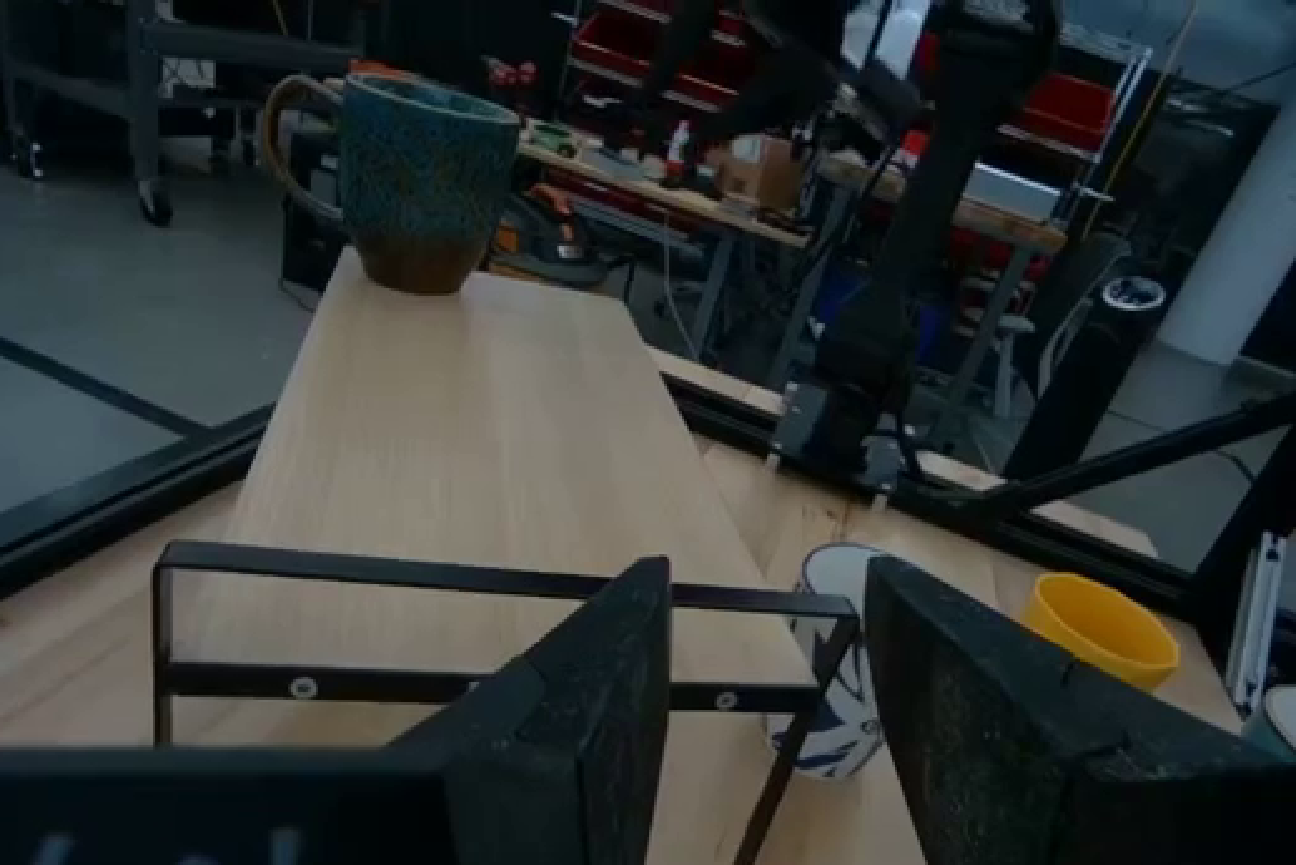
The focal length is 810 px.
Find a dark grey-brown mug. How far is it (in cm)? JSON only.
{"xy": [412, 176], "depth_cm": 45.1}
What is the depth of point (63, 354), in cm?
216.5
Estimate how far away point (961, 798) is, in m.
0.077
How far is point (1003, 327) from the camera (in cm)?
294.4
